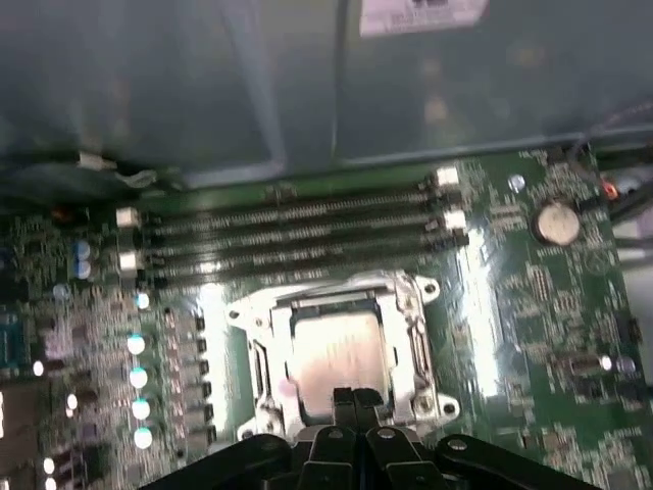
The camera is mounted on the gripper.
measured distance the round coin battery at (556, 218) to the cpu cover at (417, 307) (millimeters): 81
the cpu cover at (417, 307) range from camera (millimeters): 189
depth to pixel (513, 204) (millimeters): 201
the round coin battery at (556, 218) distance to camera (millimeters): 194
pixel (397, 360) to pixel (394, 398) straight line (millimeters): 17
sensor-to-pixel (394, 398) distance (millimeters): 182
pixel (476, 345) distance to camera (millimeters): 192
pixel (428, 163) observed depth (millimeters): 201
